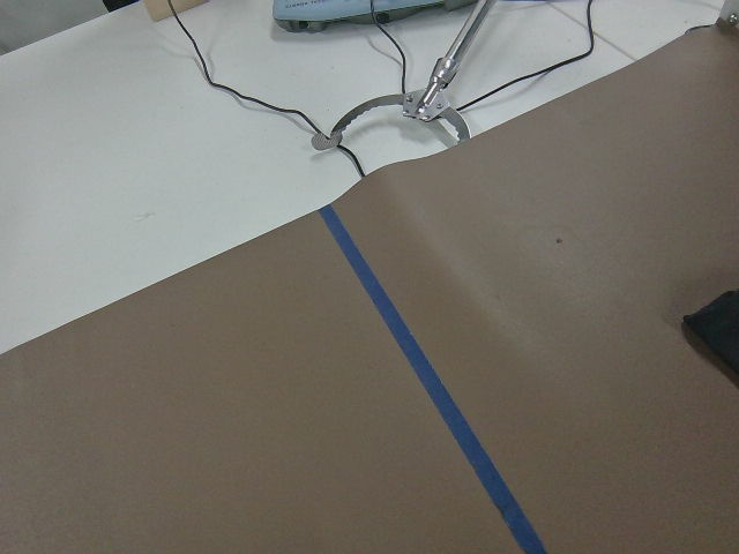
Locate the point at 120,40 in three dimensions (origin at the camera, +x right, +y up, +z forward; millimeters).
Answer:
(-373, 358, 802)

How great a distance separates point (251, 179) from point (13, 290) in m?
0.264

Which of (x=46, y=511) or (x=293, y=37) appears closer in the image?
(x=46, y=511)

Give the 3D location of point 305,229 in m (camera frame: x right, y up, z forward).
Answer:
(-0.047, 0.037, 0.389)

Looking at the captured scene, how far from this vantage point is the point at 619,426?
0.912ft

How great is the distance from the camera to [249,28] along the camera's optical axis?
2.513 feet

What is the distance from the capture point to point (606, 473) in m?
0.266

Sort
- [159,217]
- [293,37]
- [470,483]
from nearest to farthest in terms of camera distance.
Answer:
1. [470,483]
2. [159,217]
3. [293,37]

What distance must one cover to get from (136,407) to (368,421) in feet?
0.476

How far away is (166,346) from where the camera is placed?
0.351 m

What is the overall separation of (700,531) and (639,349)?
0.094 meters

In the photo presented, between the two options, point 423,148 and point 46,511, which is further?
point 423,148

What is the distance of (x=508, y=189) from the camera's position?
0.382m

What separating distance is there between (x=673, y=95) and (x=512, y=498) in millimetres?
331

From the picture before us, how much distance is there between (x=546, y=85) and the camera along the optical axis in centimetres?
60.5

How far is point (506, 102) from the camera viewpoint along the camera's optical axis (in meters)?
0.599

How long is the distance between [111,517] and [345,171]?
1.275ft

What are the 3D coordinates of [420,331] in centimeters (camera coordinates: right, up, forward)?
(3.1, -3.1, 32.7)

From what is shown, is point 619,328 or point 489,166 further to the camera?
point 489,166

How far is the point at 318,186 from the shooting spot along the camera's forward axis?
0.563m

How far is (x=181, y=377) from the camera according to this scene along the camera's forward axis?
0.336m

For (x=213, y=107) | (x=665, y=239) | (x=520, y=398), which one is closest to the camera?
(x=520, y=398)

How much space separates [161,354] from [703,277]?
1.111ft
